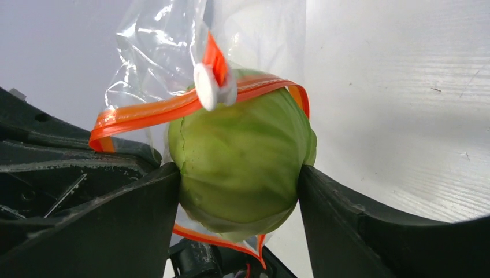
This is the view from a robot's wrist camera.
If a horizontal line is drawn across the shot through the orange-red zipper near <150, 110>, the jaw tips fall below it.
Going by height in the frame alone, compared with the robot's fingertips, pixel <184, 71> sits higher.
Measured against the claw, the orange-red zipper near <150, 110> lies left.
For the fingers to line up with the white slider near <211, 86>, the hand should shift 0.9 cm left.
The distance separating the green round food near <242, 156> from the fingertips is 3.9 cm.
